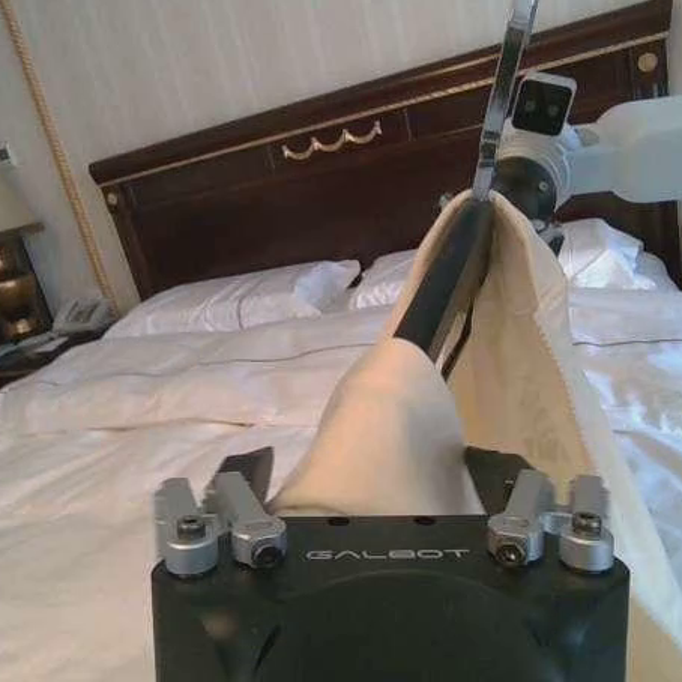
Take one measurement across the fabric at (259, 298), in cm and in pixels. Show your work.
Physical span ~ 80.4 cm
Endpoints: (115, 323), (349, 283)
Apparent span = sqrt((349 - 115)**2 + (323 - 283)**2) = 237 px
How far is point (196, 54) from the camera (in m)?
2.028
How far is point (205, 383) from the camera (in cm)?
118.0
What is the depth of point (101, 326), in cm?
229.7
